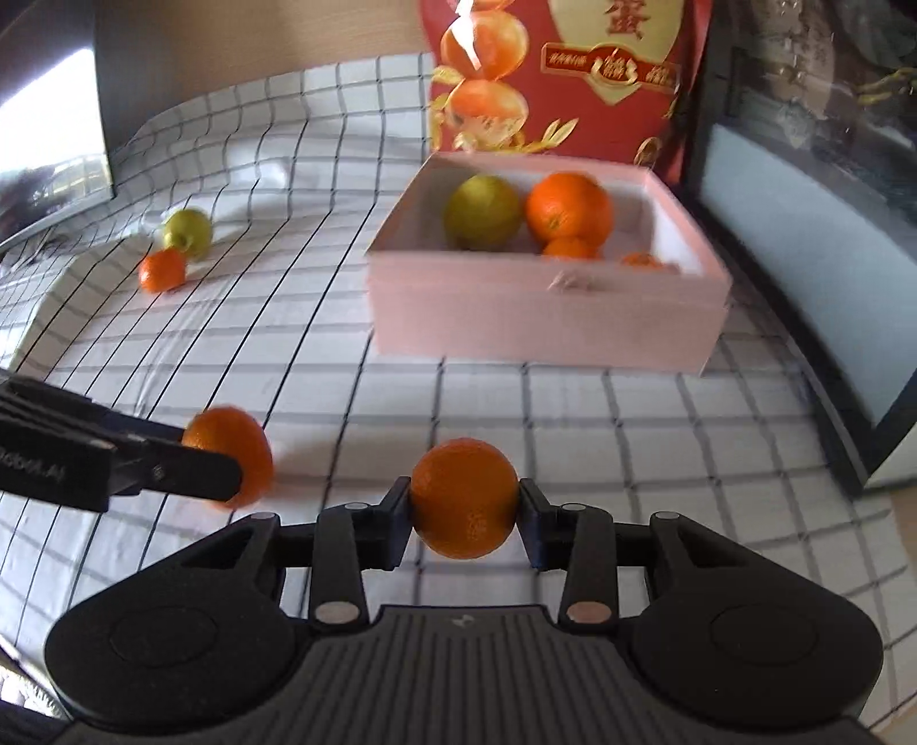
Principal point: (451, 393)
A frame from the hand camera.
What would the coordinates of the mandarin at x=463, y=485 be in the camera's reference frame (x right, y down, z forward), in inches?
(0.0, 1.1, 4.8)
